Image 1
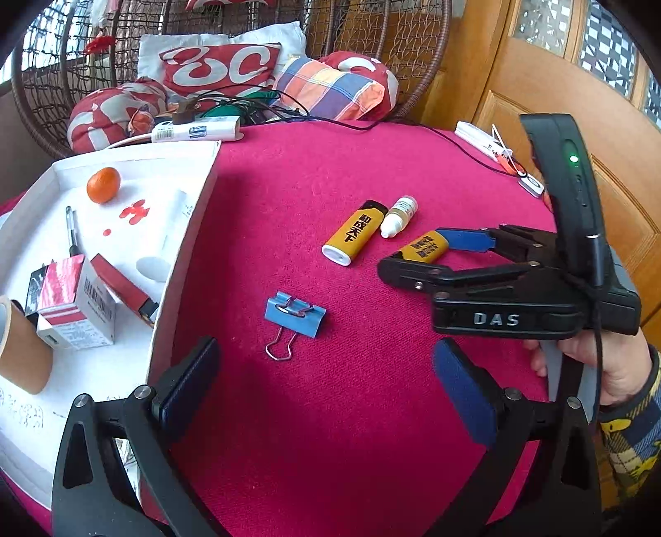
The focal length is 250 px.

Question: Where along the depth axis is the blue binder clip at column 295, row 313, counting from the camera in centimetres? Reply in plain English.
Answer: 14.0 cm from the camera.

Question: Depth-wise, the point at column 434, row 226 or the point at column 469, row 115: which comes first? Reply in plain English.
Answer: Going with the point at column 434, row 226.

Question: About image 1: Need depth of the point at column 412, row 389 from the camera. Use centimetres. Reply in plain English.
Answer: 13.4 cm or so.

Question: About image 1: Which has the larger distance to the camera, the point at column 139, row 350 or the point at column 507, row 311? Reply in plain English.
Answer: The point at column 139, row 350 is further.

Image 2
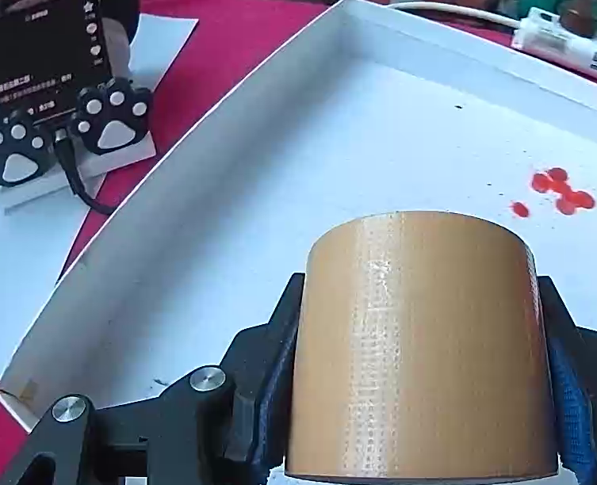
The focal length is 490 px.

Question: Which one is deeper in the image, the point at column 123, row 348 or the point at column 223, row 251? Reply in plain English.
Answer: The point at column 223, row 251 sits farther back.

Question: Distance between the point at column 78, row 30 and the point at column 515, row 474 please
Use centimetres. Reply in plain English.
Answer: Best guess: 26.4 cm.

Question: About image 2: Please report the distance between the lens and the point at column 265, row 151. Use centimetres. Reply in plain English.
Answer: 26.4 cm from the camera.

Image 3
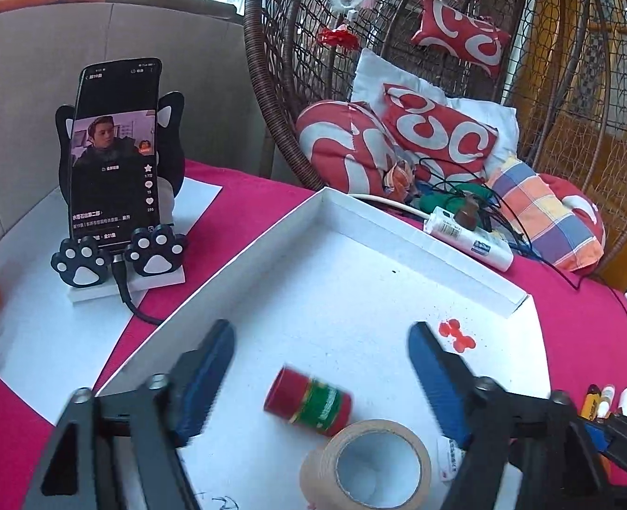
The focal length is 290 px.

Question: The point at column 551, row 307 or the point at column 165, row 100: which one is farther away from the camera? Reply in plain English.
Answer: The point at column 551, row 307, it's more distant.

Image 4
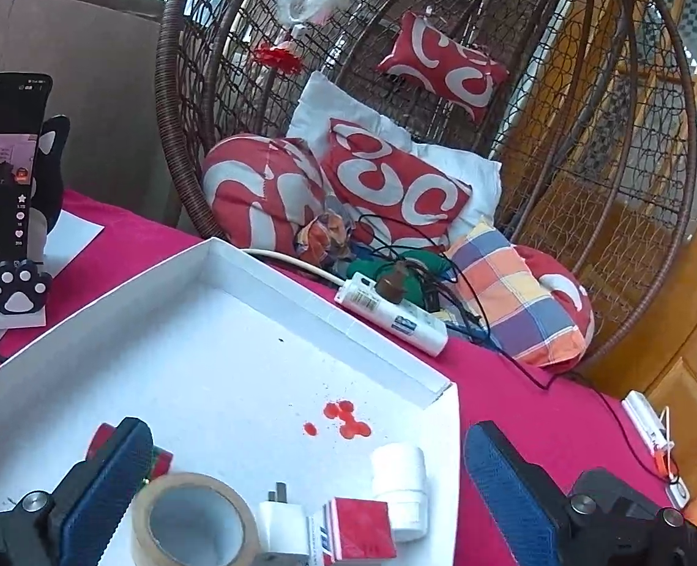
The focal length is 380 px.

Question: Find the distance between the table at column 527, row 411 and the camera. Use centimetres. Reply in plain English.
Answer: Close to 42.0 cm.

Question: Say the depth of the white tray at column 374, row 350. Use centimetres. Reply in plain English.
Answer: The white tray at column 374, row 350 sits about 32.2 cm away.

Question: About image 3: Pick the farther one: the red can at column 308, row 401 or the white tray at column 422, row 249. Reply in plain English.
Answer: The white tray is further away.

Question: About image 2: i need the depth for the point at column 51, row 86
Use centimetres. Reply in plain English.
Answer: 22.5 cm from the camera.

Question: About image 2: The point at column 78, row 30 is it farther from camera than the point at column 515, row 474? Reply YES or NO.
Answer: YES.

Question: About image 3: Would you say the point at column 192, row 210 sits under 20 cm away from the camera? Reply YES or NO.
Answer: NO.

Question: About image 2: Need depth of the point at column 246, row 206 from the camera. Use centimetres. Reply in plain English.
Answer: Depth: 24.2 cm.

